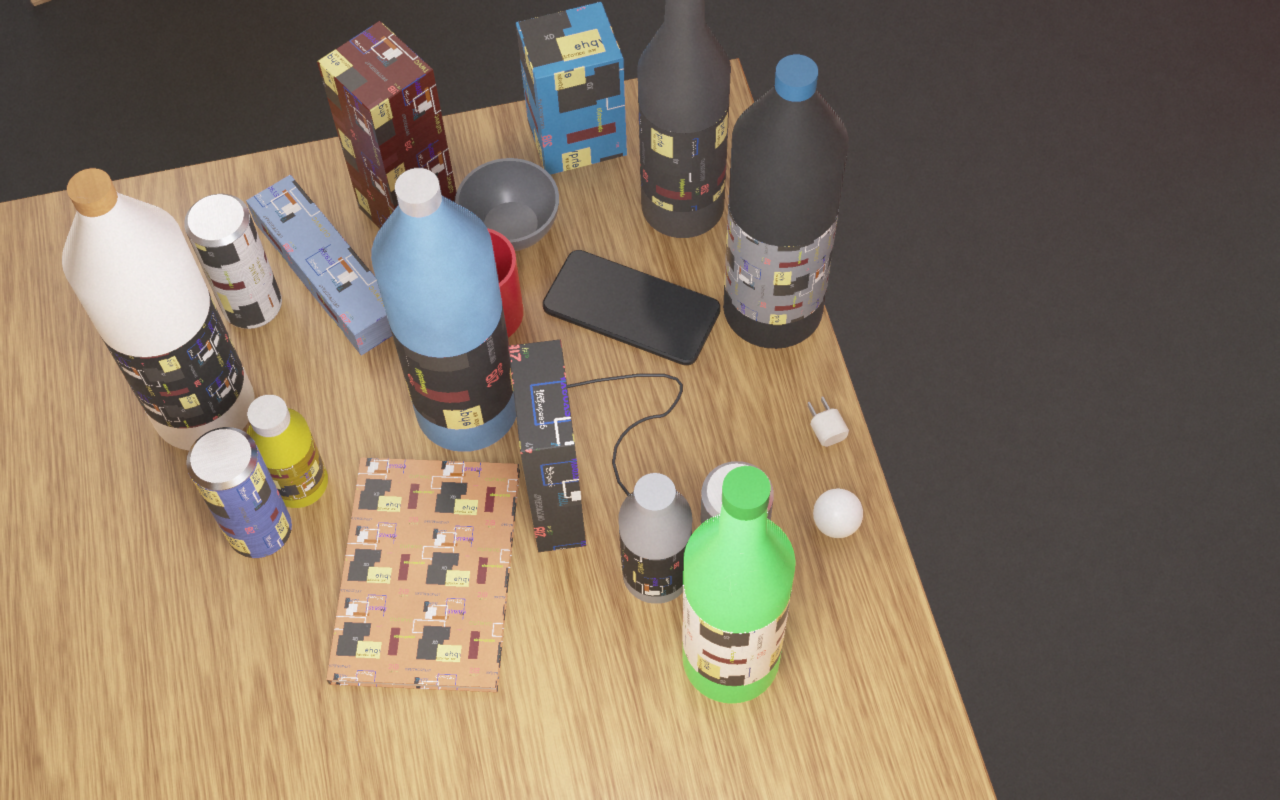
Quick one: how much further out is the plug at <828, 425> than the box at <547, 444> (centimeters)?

18 centimetres

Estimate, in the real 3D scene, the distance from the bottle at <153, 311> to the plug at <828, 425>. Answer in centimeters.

54 centimetres

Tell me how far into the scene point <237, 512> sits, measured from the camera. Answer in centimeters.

124 centimetres

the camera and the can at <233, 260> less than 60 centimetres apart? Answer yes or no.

No

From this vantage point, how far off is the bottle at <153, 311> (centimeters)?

119 centimetres

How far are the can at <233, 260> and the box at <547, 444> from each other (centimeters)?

35 centimetres

